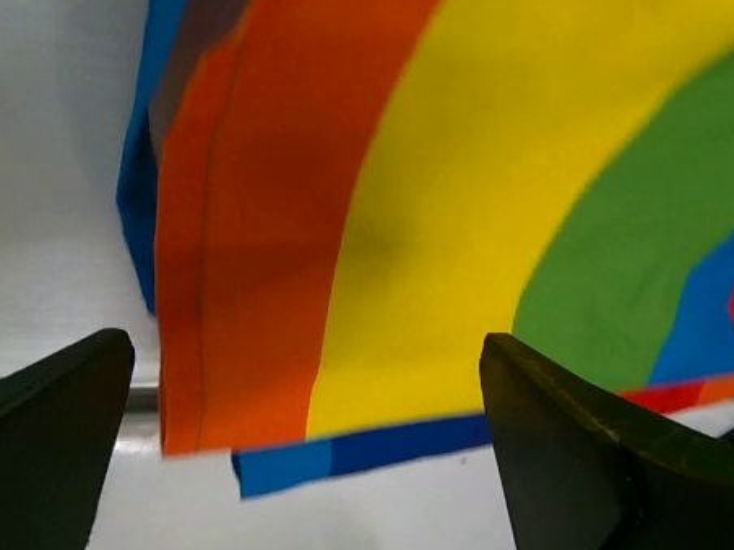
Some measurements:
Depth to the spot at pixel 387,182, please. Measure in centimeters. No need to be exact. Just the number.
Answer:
17
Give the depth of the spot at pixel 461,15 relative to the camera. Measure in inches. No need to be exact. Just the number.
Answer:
6
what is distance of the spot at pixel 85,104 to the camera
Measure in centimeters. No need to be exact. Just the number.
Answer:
14
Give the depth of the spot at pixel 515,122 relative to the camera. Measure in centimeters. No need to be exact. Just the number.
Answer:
17
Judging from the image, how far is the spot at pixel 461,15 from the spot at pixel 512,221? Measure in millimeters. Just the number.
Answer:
75
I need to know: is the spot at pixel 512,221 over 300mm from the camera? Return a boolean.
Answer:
False
